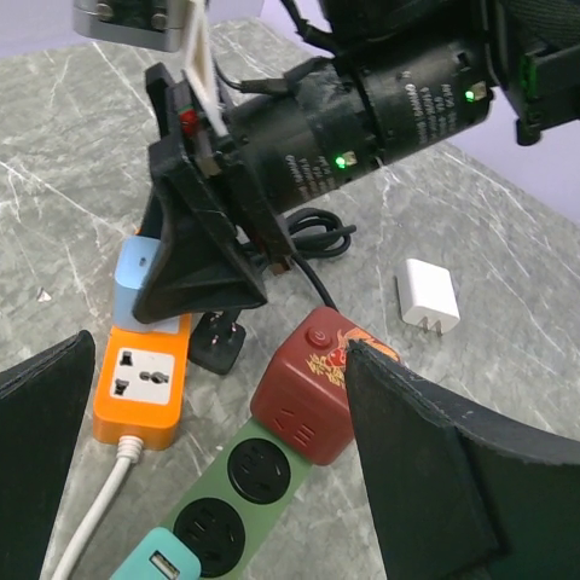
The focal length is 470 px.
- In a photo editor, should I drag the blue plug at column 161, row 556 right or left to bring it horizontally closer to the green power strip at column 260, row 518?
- Right
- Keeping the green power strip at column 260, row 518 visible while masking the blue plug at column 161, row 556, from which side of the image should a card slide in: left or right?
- Left
